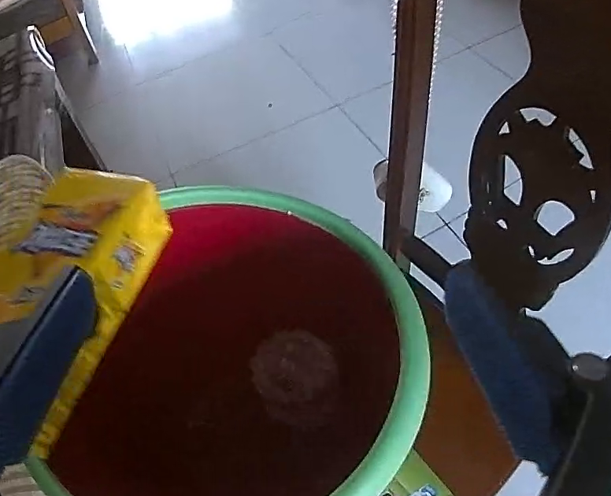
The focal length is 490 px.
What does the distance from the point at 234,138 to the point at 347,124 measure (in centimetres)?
37.3

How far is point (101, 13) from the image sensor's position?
7.669 ft

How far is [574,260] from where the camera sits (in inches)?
15.55

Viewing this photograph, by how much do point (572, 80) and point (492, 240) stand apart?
0.204m

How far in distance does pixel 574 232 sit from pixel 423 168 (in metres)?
0.270

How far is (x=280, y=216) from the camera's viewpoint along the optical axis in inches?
12.80

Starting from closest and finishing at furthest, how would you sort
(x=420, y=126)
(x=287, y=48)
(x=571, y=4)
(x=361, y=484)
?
(x=361, y=484) → (x=571, y=4) → (x=420, y=126) → (x=287, y=48)

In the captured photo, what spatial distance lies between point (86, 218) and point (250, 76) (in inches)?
65.78

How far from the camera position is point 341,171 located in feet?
4.583

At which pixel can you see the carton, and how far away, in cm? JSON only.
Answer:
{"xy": [85, 242], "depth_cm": 18.9}

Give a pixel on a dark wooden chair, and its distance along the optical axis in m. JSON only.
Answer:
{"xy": [572, 84], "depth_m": 0.322}

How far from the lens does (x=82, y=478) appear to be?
252mm

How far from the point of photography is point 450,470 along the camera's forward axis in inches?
16.52

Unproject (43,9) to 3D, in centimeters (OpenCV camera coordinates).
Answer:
(-117.0, -101.0, 173.0)

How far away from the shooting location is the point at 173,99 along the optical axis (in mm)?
1731

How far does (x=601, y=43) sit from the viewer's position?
0.924ft

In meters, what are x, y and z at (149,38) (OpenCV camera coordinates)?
(-0.741, -0.976, 2.060)

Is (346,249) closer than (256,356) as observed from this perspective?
Yes
